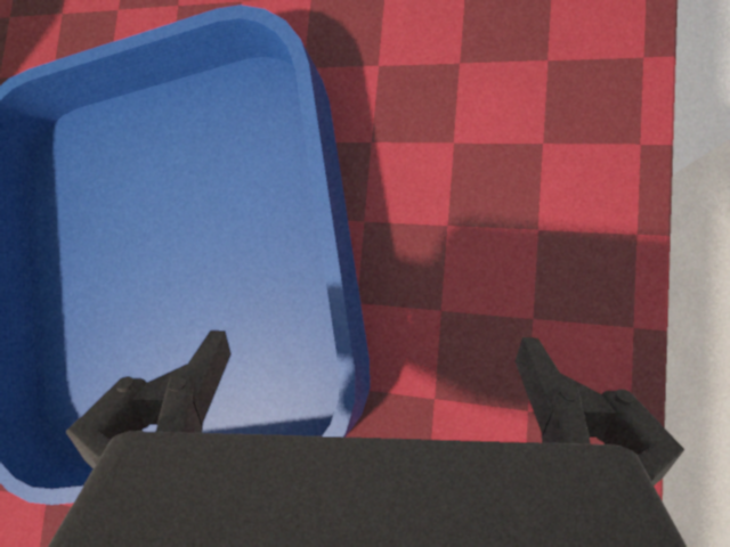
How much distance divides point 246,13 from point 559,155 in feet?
0.512

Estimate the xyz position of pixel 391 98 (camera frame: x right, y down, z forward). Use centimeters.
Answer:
(1.3, -8.7, 20.6)

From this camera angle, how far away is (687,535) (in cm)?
61.9

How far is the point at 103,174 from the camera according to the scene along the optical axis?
23.2cm

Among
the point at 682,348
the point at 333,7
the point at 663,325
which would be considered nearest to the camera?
the point at 663,325

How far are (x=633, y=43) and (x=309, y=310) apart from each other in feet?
0.624

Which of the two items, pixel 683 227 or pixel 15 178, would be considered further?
pixel 683 227

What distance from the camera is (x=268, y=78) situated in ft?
0.712

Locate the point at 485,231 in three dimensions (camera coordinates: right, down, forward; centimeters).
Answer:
(5.5, -1.9, 19.1)

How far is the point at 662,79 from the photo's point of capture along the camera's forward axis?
18.2cm

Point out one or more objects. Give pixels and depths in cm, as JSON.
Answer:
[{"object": "tray", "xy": [173, 238], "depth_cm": 21.9}]

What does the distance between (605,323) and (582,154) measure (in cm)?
7.5

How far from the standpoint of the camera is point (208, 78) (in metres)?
0.224

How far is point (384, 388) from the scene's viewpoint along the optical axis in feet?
0.632

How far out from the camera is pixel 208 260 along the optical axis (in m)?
0.214

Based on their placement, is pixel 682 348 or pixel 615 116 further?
pixel 682 348

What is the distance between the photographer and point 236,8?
7.53 inches

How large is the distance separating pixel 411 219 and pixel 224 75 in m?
0.128
